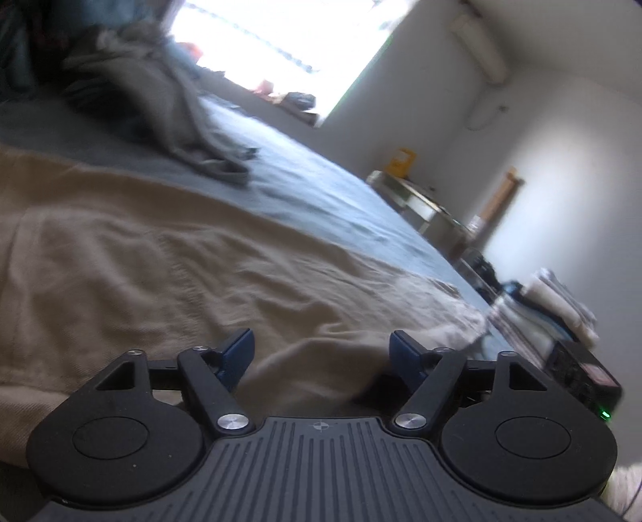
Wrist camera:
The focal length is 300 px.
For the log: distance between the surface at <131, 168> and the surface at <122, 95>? approximately 16.6 cm
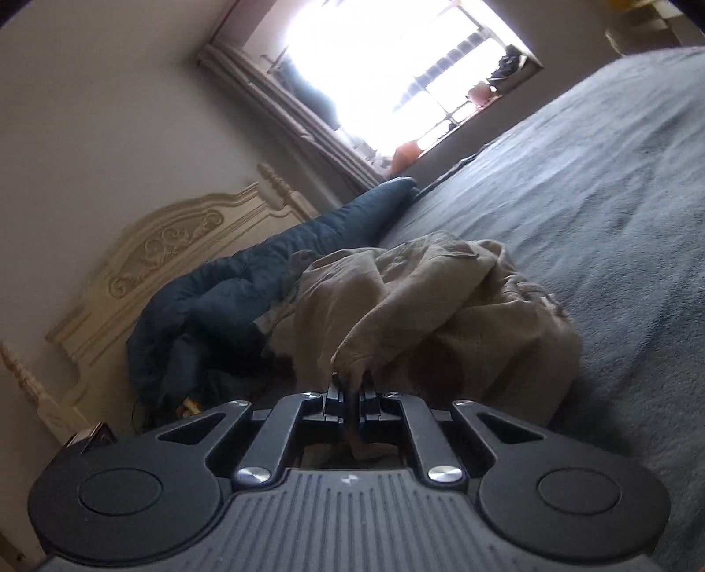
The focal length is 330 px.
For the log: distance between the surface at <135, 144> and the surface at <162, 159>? approximately 21.2 cm
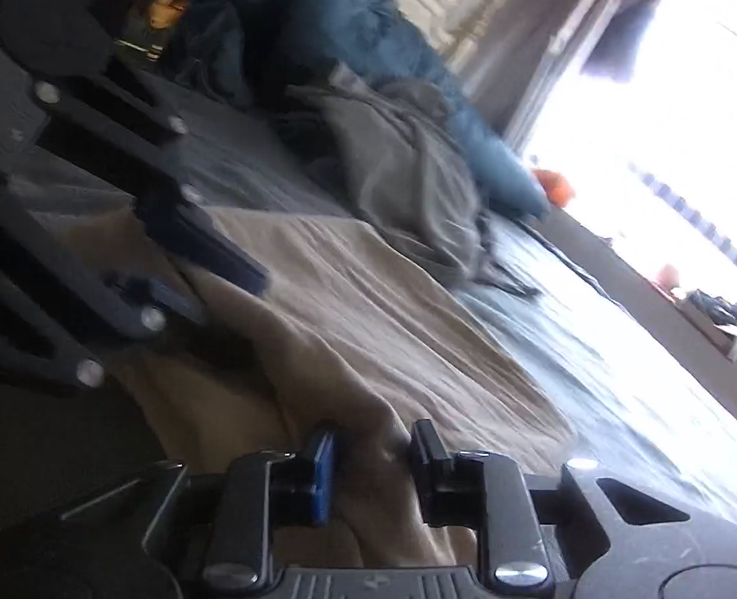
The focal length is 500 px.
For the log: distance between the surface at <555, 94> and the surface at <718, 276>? approximately 123.1 cm
